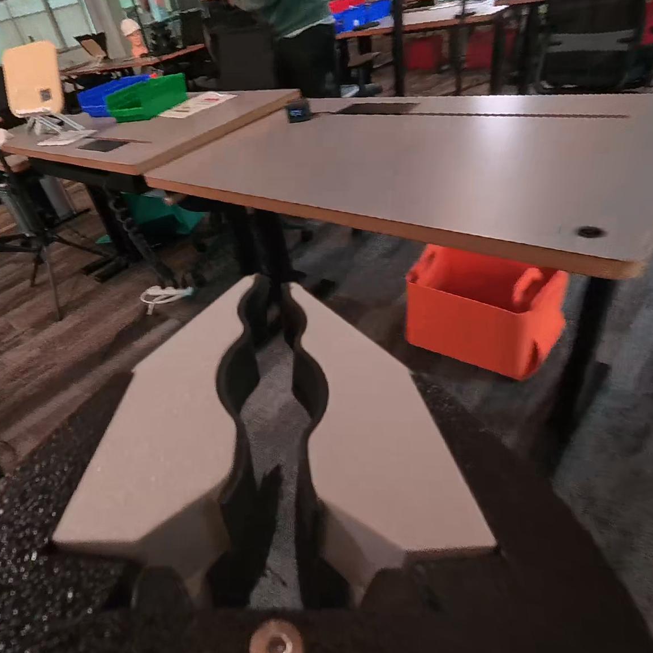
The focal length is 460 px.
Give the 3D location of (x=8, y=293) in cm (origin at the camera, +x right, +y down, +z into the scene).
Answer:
(-190.3, -19.7, 248.2)

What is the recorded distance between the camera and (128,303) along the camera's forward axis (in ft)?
7.33

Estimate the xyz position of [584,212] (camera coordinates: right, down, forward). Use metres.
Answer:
(0.395, -0.180, 0.777)

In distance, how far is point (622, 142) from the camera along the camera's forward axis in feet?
3.21

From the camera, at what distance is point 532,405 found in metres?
1.45

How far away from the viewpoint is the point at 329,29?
2287 millimetres

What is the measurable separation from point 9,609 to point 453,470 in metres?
0.07

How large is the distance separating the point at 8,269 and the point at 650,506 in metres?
3.37

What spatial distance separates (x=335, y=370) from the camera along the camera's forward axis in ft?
0.32

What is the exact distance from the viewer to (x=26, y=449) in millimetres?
1518

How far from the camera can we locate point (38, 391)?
1.76 meters

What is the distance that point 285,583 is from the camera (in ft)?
3.60

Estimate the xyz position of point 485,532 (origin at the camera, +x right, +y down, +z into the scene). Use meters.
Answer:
(0.022, 0.030, 0.069)

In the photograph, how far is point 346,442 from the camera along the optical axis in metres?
0.08
